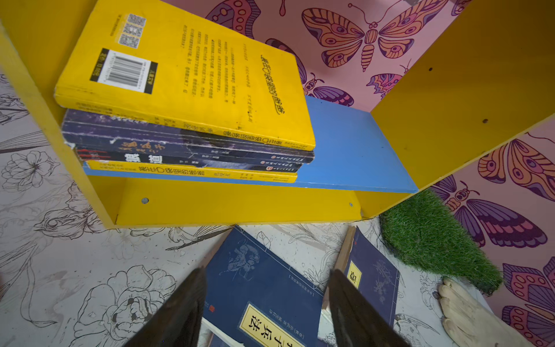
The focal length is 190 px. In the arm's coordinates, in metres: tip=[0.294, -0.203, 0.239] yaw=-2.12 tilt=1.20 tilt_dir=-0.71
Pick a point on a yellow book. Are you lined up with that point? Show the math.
Yellow book: at (186, 75)
Spot straight below the gripper: (203, 320)
Gap right in the picture: about -0.076 m
Gap up in the picture: about 0.148 m
Picture right, in the arm's axes = (cos(yaw), sin(yaw)) = (cos(-2.12), sin(-2.12)) = (-0.522, -0.853)
Picture up, in the arm's axes = (-sin(yaw), cos(yaw)) = (0.853, -0.522)
Move = gap right * picture right + gap up * picture up = -0.076 * (-0.522, -0.853) + 0.148 * (0.853, -0.522) = (0.166, -0.012) m
Goal = tip + move = (0.294, -0.203) + (0.166, -0.012) = (0.460, -0.215) m
Length of the move = sqrt(0.166^2 + (-0.012)^2) = 0.166 m
Lined up (within 0.02 m)? 0.166 >= 0.02, so no
